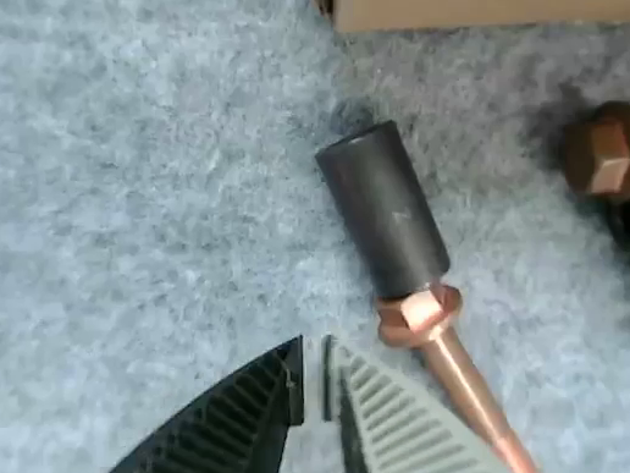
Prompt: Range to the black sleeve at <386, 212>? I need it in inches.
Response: Roughly 4.5 in from the viewpoint.

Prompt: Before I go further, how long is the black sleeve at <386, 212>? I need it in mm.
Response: About 35 mm, I think.

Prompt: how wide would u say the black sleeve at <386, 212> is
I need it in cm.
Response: About 1.8 cm.

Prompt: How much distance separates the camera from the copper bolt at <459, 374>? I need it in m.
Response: I'd estimate 0.129 m.

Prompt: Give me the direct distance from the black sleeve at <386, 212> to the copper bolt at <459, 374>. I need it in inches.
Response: I'd say 1.7 in.

